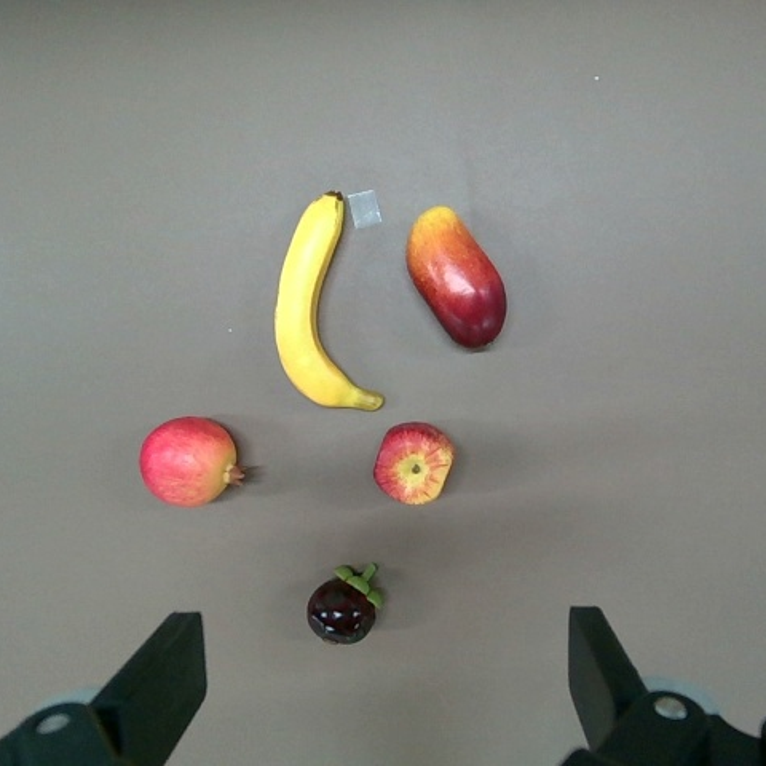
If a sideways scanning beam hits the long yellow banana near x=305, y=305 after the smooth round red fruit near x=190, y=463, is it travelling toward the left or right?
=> right
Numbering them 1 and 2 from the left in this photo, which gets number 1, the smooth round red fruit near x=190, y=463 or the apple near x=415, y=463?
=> the smooth round red fruit
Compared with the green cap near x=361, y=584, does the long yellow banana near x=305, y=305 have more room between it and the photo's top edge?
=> no
